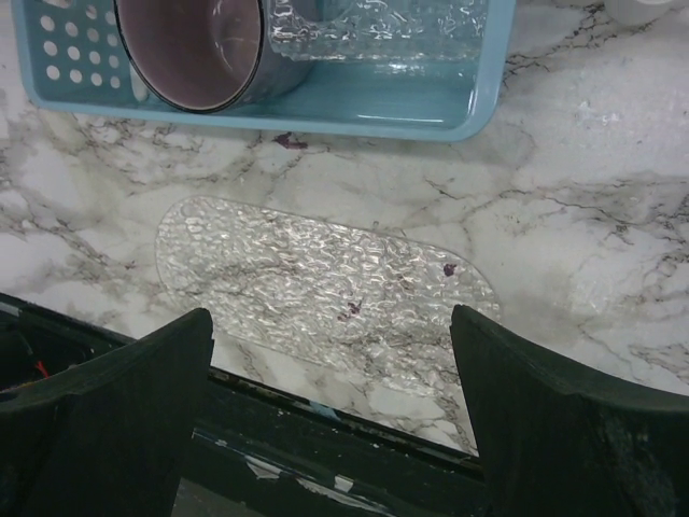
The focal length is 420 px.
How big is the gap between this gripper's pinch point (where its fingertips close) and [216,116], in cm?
14.2

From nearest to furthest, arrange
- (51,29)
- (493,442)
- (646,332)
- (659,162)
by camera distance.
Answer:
(493,442) < (659,162) < (646,332) < (51,29)

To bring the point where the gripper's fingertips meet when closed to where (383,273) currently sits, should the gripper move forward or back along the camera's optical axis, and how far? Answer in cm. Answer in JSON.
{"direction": "forward", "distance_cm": 15.8}

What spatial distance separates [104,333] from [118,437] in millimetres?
399

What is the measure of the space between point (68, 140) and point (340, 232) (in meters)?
0.275

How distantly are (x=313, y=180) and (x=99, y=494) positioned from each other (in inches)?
9.93

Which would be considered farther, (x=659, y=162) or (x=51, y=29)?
(x=51, y=29)

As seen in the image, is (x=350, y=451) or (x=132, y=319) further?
(x=132, y=319)

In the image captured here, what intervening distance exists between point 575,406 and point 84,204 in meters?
0.440

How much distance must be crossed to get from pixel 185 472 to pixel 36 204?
0.311 metres

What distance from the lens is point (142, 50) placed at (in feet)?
0.760

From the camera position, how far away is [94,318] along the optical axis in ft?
1.404

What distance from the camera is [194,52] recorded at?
0.263 meters

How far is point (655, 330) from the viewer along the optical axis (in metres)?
0.256

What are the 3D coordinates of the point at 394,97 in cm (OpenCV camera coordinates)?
(3.1, -10.7, 27.5)

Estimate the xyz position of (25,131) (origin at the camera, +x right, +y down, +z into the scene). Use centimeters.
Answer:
(-30.8, -12.4, 39.8)

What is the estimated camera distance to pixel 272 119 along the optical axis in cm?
22.0

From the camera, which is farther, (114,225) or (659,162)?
(114,225)

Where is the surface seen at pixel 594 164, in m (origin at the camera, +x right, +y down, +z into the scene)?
(0.145, -0.057, 0.246)

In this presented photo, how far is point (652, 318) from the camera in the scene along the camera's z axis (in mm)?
255

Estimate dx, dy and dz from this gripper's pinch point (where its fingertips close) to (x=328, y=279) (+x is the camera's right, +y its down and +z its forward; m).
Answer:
(-0.009, -0.006, 0.175)

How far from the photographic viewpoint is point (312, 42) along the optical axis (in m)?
0.204

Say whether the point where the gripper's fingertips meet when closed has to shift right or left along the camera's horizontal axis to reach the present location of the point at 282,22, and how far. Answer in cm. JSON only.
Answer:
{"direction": "left", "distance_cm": 2.5}

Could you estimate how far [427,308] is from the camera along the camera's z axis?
0.302 meters

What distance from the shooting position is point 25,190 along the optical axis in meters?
0.417

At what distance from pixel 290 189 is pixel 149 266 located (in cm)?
16.5

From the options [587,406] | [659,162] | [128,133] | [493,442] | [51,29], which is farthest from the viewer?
[128,133]
